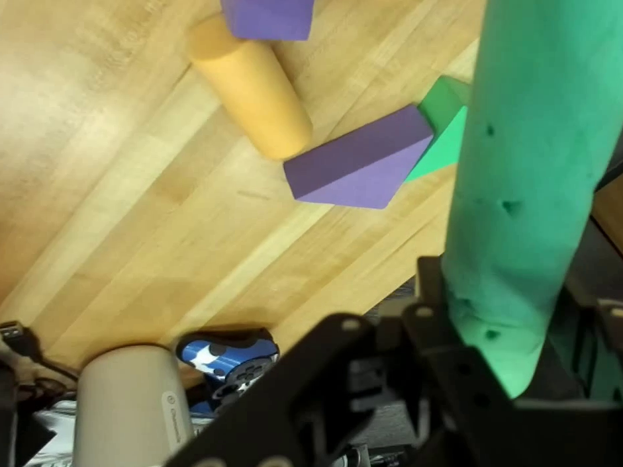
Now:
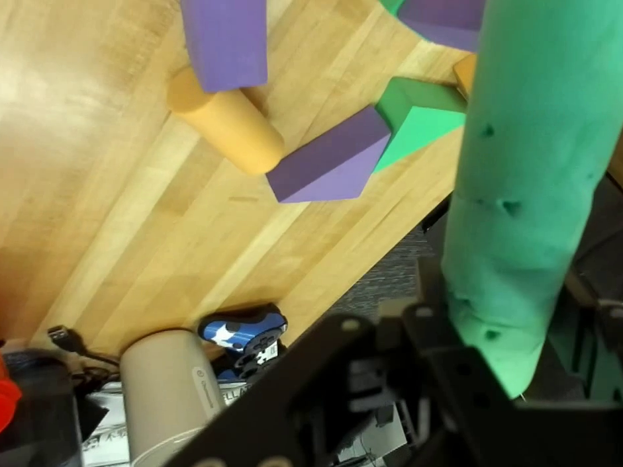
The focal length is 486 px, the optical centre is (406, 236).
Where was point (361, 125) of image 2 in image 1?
[399, 123]
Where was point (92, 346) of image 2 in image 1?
[50, 352]
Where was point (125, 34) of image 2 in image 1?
out of view
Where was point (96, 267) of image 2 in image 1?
[69, 253]
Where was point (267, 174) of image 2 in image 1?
[286, 167]
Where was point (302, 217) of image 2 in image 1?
[315, 229]
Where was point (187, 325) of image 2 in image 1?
[164, 341]
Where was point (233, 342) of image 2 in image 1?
[214, 367]
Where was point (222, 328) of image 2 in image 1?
[204, 349]
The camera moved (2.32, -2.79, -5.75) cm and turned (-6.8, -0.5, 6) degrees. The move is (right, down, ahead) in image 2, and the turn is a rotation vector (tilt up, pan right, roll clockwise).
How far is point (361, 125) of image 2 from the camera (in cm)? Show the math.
Match in image 1: (399, 123)
Lens distortion: small
Without the rotation = (399, 123) rotated by (6.8, 0.5, -6) degrees = (388, 62)
Disparity in y = 62 − 125 = -63 px
Pixels from centre = 62 − 236 = -174 px
Depth = (focal length × move down − pixels from centre × move ahead) / disparity = (486 × (-2.79) − (-174) × (-5.75)) / (-63) = (-1355.94 − 1000.5) / (-63) = -2356.44 / (-63) = 37.4 cm
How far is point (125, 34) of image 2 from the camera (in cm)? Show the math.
Match in image 1: out of view, so can't triangulate
Estimated depth ≈ 25.8 cm
